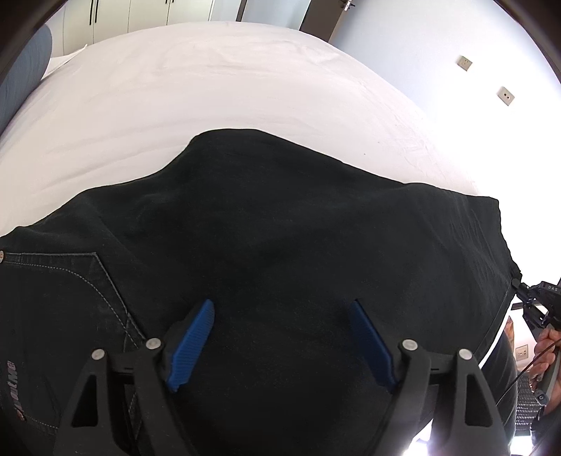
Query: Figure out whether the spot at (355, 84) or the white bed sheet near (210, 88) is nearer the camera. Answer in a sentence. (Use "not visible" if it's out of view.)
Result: That would be the white bed sheet near (210, 88).
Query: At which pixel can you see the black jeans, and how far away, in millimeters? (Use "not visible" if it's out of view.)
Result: (281, 246), 158 mm
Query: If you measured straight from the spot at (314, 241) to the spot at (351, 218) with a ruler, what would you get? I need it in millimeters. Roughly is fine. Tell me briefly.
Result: Close to 42 mm.
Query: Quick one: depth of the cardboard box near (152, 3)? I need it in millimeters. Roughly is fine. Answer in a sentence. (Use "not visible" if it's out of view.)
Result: not visible
